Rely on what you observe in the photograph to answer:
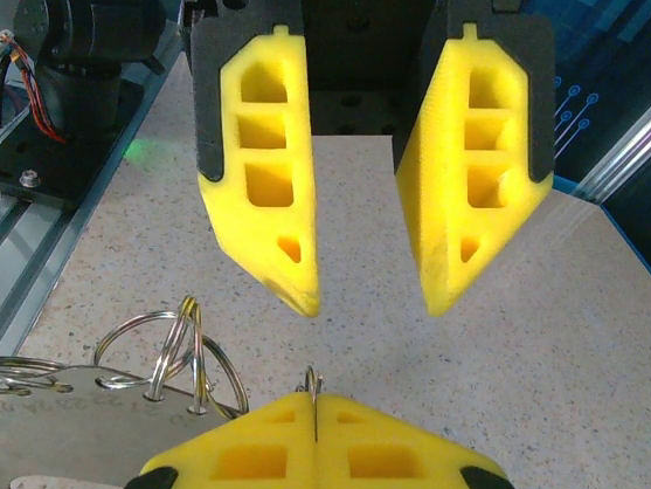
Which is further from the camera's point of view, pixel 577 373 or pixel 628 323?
pixel 628 323

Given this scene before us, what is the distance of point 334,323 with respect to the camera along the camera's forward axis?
35.7 centimetres

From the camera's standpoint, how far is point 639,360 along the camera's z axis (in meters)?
0.492

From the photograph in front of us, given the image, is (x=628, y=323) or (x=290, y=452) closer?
(x=290, y=452)

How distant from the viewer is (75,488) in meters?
0.213

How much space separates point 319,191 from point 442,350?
20.0cm

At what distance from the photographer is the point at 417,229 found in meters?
0.127

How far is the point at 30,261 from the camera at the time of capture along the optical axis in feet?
0.947

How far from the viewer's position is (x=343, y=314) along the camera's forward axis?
0.367 meters

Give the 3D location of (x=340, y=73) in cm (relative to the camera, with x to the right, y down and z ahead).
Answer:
(0.5, -5.3, 14.2)

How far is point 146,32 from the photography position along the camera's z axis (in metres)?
0.324

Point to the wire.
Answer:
(310, 386)

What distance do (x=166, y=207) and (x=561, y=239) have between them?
52.0 cm

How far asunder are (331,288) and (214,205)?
11.36 inches

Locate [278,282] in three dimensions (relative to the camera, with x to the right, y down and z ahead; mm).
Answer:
(-10, 8, 101)

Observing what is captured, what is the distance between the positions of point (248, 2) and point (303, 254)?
2.45 inches

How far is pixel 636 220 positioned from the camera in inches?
29.92

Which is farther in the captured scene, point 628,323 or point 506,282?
point 628,323
